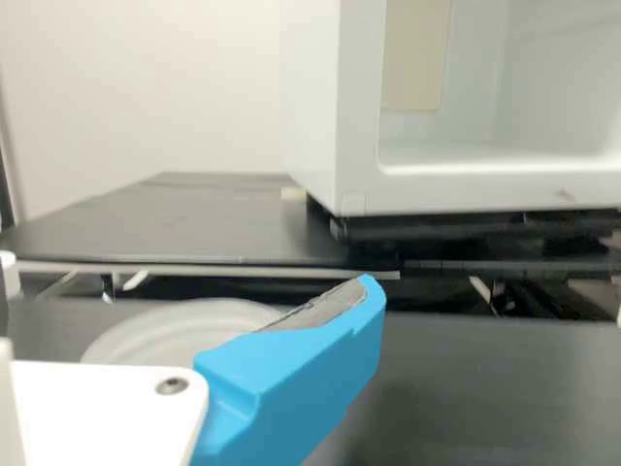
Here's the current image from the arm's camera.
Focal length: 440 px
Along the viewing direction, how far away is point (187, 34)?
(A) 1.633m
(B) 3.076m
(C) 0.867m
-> (C) 0.867m
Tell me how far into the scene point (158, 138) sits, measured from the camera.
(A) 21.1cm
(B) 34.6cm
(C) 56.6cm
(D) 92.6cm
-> (D) 92.6cm
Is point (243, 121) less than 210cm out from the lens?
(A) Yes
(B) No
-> (A) Yes
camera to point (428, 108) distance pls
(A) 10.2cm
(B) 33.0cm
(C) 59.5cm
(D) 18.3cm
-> (C) 59.5cm
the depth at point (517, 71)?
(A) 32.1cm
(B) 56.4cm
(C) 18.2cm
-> (B) 56.4cm
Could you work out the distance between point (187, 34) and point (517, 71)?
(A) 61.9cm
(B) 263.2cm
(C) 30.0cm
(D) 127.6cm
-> (A) 61.9cm
